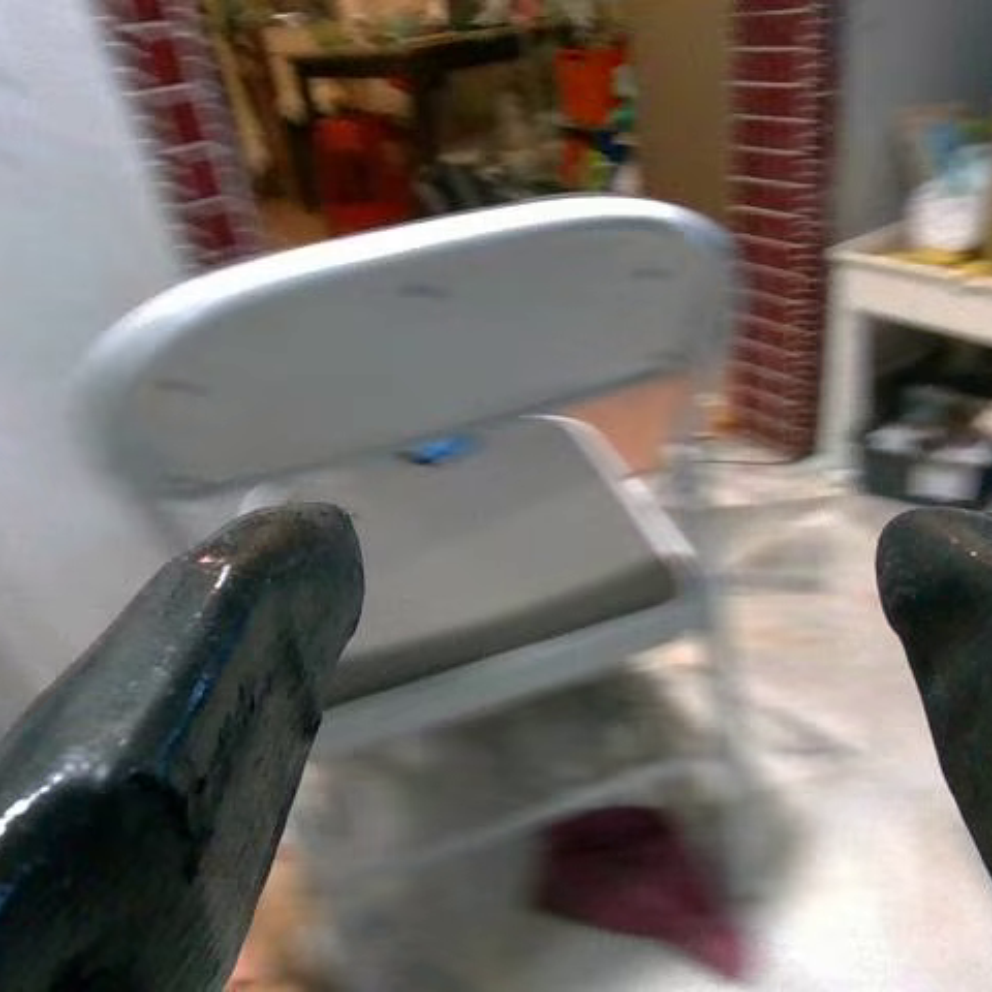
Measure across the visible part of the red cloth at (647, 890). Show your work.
True size ≈ 12.5 cm
Edge pixels: (632, 934), (672, 823)
Size in pixels = √((672 − 632)² + (934 − 823)²) = 118 px
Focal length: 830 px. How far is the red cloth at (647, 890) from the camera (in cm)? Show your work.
Distance = focal length × true size / size in pixels = 830 × 12.5 / 118 = 87.9 cm
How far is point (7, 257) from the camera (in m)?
0.78
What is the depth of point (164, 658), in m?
0.06
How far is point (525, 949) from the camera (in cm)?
85.0
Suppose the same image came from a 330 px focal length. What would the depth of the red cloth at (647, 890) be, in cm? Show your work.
Distance = focal length × true size / size in pixels = 330 × 12.5 / 118 = 35.0 cm
